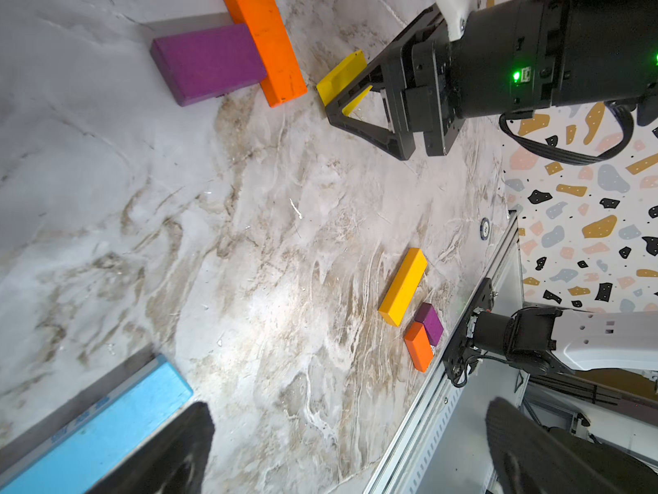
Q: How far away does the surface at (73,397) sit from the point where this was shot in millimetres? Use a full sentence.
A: As far as I can tell, the surface at (73,397) is 152 mm from the camera.
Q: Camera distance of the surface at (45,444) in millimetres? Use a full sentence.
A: The distance between the lens and the surface at (45,444) is 143 mm.
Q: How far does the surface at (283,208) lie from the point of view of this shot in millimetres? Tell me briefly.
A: The surface at (283,208) is at a depth of 225 mm.
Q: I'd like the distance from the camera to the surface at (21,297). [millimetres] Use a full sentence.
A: In this image, the depth of the surface at (21,297) is roughly 139 mm.
